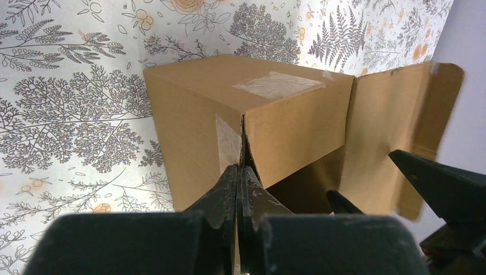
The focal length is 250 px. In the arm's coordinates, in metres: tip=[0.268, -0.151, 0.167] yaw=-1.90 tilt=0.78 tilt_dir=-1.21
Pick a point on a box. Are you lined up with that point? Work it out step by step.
Box: pixel (220, 93)
Spot straight below the gripper: (206, 147)
Error right in the picture ≈ 0.005 m
Error up in the picture ≈ 0.042 m
Picture right, in the arm's axes = (cos(yaw), sin(yaw)) = (cos(-1.90), sin(-1.90)) = (-0.323, -0.946)
Picture up, in the arm's axes = (-sin(yaw), cos(yaw)) = (0.946, -0.323)
Move = error right · picture right + error up · picture up = 0.005 · (-0.323, -0.946) + 0.042 · (0.946, -0.323) = (0.038, -0.018) m
Goal = tip + move = (0.268, -0.151) + (0.038, -0.018) = (0.306, -0.169) m
Length of the move = √(0.038² + (-0.018)²) = 0.042 m
Lined up (within 0.02 m)? 0.042 ≥ 0.02, so no
